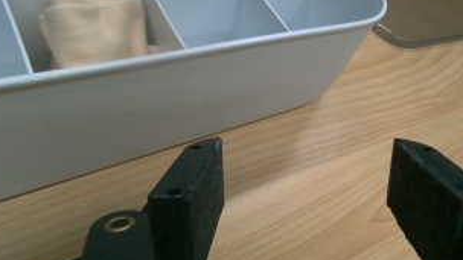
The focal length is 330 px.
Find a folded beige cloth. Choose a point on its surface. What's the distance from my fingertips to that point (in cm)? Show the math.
Where the fingertips would meet: at (304, 166), depth ≈ 11.4 cm
Folded beige cloth: at (93, 26), depth ≈ 14.5 cm
Ahead = object depth − fingertip depth = 14.5 − 11.4 = 3.1 cm
Right of the fingertips ≈ -9.0 cm
Down from the fingertips ≈ -6.0 cm
Total distance = √(ahead² + right² + down²) = √(3.1² + (-9.0)² + (-6.0)²) = 11.3 cm
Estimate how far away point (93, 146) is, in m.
0.143
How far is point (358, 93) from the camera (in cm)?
26.3
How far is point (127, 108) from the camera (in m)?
0.132
